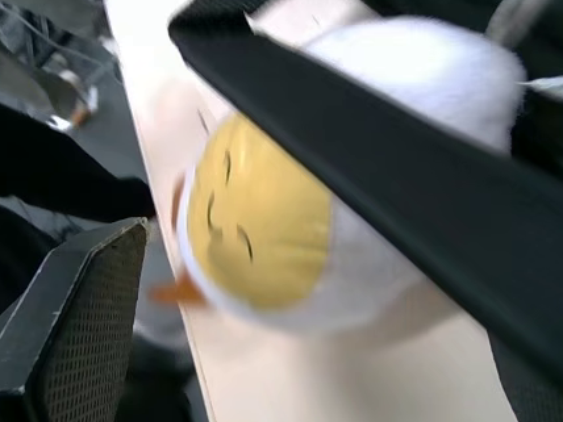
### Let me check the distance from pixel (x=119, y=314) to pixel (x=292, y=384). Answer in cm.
Straight line: 9.6cm.

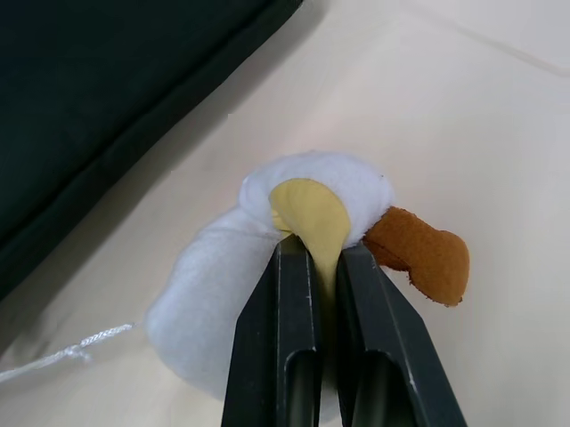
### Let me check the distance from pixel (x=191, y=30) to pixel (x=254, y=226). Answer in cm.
Straight line: 7.7cm.

